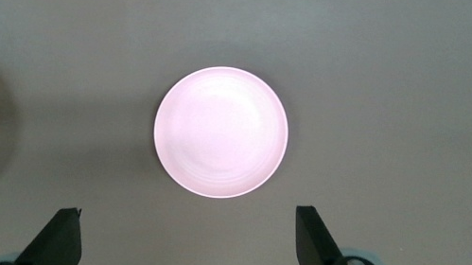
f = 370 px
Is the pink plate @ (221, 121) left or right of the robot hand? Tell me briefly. Should be right.
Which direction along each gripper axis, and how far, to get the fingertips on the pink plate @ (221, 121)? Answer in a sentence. The gripper should go 0.029 m right, 0.048 m down and 0.386 m forward.
